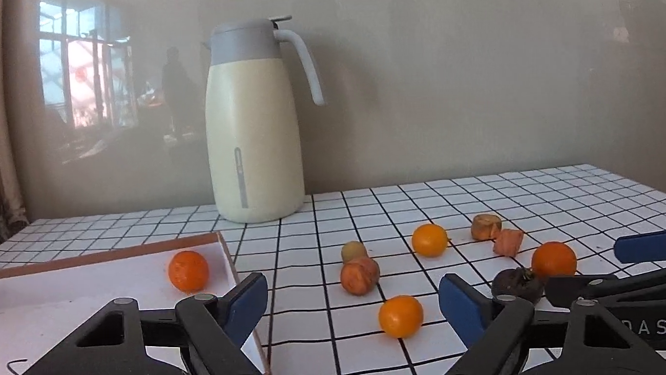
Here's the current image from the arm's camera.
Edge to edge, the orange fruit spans 0.033 m.
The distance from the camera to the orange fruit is 0.238 m.
